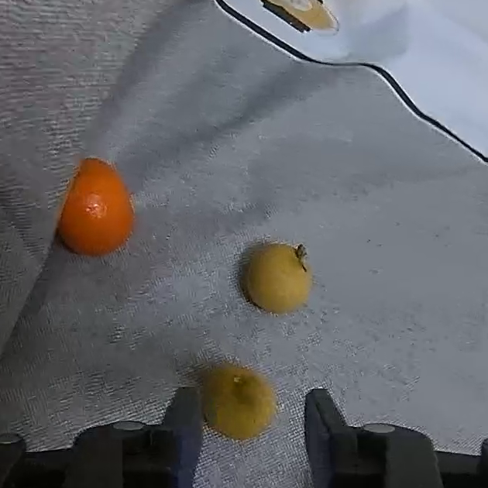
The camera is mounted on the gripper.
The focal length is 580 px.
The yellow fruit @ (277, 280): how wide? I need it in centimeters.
about 2.9 cm

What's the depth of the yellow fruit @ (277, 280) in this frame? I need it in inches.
about 9.2 in

